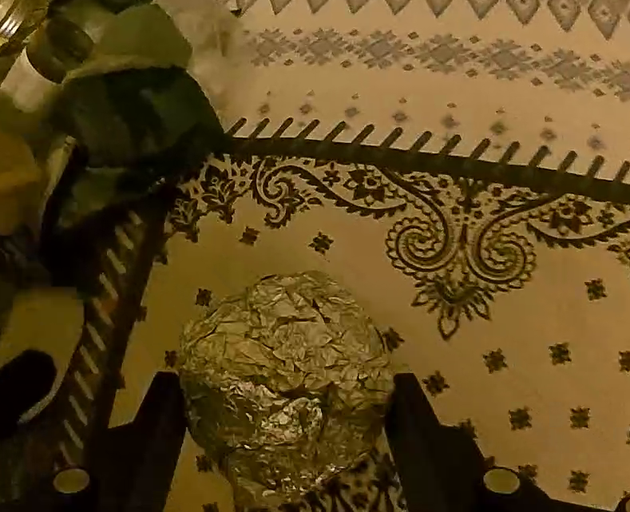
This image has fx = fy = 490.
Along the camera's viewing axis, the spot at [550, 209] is 143 mm out.
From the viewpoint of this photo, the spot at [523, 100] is 157 mm away.
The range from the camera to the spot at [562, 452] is 123 mm.
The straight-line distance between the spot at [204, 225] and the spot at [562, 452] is 141 mm.
